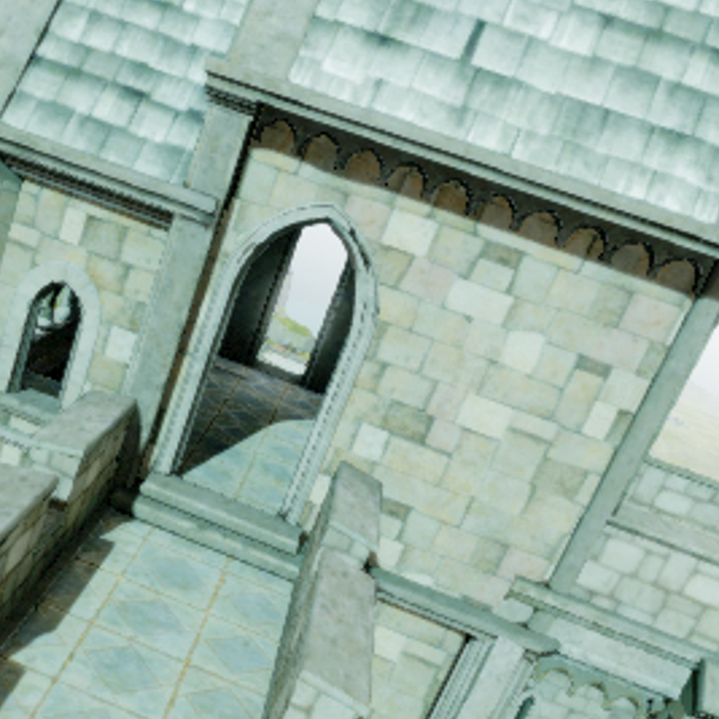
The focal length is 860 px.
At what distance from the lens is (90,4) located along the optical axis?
36.7 feet

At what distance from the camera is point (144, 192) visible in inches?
417

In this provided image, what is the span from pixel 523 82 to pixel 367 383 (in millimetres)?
4083

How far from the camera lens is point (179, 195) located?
34.5ft

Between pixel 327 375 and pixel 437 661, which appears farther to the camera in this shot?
pixel 327 375

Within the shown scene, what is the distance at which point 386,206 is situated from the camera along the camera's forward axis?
11018 millimetres

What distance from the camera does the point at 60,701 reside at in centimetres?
776

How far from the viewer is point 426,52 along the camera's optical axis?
1042 cm

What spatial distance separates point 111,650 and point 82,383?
425 centimetres

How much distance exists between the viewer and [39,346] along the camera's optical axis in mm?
14567

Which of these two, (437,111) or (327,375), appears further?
(327,375)

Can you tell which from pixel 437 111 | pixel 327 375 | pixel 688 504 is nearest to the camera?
pixel 437 111

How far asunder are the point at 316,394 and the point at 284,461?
167 inches

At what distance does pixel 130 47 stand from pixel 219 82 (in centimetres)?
193

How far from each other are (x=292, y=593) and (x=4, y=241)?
20.2ft

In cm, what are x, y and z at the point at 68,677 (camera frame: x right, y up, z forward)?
(-290, -313, 809)

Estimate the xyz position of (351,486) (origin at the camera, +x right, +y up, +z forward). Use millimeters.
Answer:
(-187, -1613, 11168)

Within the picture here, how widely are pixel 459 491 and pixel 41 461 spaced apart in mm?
5554

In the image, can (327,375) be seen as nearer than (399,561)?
No

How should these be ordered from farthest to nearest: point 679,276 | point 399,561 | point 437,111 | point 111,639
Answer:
point 399,561
point 679,276
point 437,111
point 111,639

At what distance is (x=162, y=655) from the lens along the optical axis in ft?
29.6

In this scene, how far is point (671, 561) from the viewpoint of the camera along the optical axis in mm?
12004

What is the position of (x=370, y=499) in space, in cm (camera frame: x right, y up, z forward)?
(5, -177, 1113)
